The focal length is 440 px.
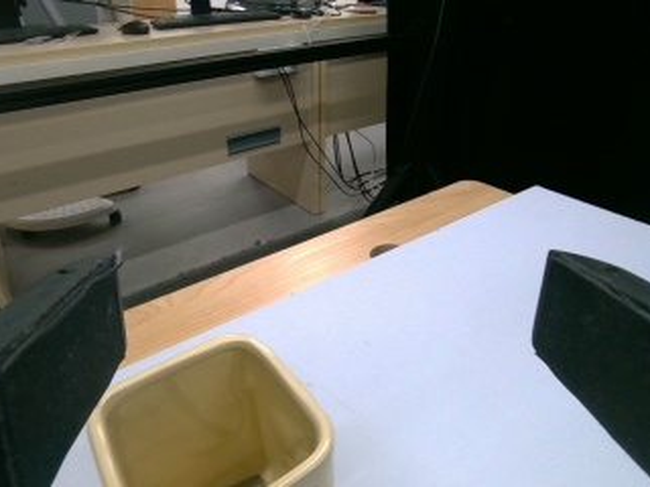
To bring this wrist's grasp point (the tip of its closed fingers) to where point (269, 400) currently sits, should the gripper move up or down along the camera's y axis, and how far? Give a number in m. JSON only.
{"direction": "down", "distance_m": 0.071}

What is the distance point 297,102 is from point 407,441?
4.857 feet

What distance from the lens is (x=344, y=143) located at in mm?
1916

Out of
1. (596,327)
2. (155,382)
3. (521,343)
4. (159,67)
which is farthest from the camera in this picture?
(159,67)

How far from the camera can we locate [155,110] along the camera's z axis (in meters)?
1.293

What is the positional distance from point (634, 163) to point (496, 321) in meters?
1.047

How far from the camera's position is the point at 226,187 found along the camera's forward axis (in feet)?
6.929

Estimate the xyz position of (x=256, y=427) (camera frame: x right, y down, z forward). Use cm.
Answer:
(-3.8, 10.2, 24.0)

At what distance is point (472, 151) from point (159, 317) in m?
1.450

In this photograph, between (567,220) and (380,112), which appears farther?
(380,112)

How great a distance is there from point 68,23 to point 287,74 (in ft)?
2.889

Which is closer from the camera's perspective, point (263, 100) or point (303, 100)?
point (263, 100)

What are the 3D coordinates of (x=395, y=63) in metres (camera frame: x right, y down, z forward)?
(0.218, -0.570, 1.421)

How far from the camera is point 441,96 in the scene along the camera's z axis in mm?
1486

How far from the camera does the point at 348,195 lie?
6.664 feet

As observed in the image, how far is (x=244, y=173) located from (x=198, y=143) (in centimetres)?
82.7

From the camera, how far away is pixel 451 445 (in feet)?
0.950

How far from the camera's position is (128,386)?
0.608ft

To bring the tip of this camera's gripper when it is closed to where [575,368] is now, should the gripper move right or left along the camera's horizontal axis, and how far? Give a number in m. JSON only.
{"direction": "right", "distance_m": 0.049}

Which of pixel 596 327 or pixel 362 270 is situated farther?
pixel 362 270

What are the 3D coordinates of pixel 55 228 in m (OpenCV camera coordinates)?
(-1.045, -0.059, 1.613)

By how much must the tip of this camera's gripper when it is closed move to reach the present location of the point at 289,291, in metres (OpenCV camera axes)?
(-0.036, 0.042, 0.340)

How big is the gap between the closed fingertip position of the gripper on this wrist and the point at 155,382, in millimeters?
125

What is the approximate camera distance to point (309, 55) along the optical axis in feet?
3.878

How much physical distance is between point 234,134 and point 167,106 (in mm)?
263

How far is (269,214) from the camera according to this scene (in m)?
1.885

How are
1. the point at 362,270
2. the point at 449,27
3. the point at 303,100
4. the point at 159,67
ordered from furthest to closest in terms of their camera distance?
the point at 303,100, the point at 449,27, the point at 159,67, the point at 362,270
